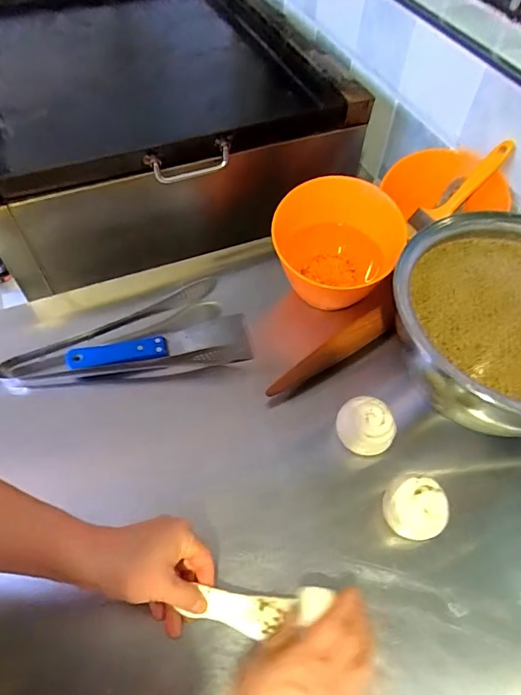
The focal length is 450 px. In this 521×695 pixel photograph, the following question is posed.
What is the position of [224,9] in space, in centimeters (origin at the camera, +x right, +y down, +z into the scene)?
(-7.3, -69.1, 92.2)

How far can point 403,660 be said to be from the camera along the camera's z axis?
0.398m

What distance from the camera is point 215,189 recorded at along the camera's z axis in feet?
2.164

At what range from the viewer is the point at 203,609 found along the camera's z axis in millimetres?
396

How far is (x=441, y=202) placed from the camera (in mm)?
641

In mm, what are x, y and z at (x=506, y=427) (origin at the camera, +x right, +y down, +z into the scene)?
(244, 79, 447)

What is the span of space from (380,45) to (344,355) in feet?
2.205

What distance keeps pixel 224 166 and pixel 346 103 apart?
21.2 centimetres

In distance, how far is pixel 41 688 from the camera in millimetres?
416

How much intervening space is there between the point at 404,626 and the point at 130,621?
0.267m

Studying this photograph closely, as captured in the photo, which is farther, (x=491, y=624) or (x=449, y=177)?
(x=449, y=177)

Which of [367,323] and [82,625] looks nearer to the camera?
[82,625]

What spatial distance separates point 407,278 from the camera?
492 millimetres

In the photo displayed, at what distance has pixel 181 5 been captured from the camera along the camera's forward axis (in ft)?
3.232

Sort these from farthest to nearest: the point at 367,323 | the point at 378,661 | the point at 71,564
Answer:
1. the point at 367,323
2. the point at 378,661
3. the point at 71,564

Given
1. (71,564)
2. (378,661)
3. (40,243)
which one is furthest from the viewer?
(40,243)

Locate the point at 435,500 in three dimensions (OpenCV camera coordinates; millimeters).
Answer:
(165, 144, 425)

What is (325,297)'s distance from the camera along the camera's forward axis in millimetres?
558

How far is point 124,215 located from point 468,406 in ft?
1.688

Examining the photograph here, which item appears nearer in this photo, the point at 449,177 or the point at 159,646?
the point at 159,646

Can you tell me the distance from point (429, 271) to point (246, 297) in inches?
15.63

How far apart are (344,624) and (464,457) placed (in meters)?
0.316

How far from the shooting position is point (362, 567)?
0.442m
